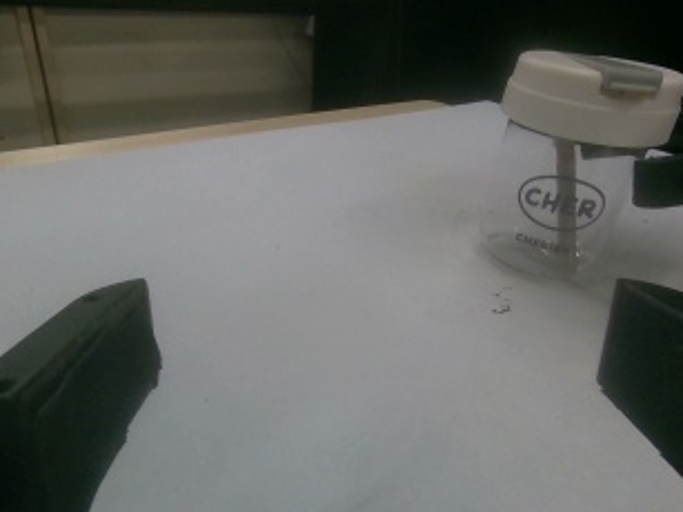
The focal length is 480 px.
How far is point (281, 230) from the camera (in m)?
0.305
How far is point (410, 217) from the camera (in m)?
0.339
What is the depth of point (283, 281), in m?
0.259
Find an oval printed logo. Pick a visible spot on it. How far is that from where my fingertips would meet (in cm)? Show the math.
Where the fingertips would meet: at (368, 299), depth ≈ 11.4 cm
Oval printed logo: at (561, 201), depth ≈ 25.8 cm
Forward = object depth − fingertip depth = 25.8 − 11.4 = 14.4 cm
Right of the fingertips ≈ 11.6 cm
Down from the fingertips ≈ -4.3 cm
Total distance = √(forward² + right² + down²) = √(14.4² + 11.6² + (-4.3)²) = 19.0 cm
